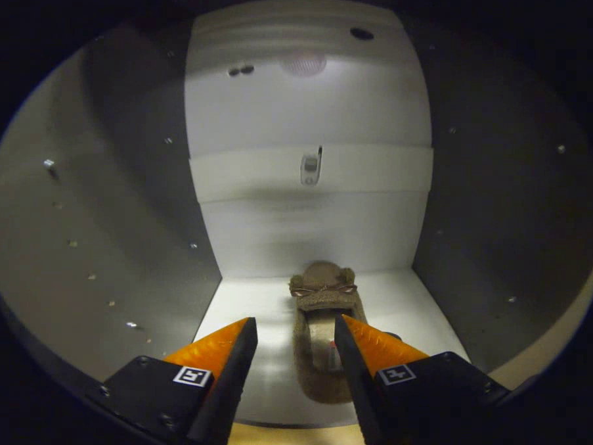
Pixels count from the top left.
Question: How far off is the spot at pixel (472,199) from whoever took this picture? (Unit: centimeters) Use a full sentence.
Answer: From the viewpoint of this photo, the spot at pixel (472,199) is 18.1 cm away.

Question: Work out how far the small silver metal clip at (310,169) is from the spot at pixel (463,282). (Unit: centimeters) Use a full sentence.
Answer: The direct distance between the small silver metal clip at (310,169) and the spot at pixel (463,282) works out to 25.7 cm.

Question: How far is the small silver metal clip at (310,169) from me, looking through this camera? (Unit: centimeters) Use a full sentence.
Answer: The camera sees the small silver metal clip at (310,169) at a depth of 27.1 cm.

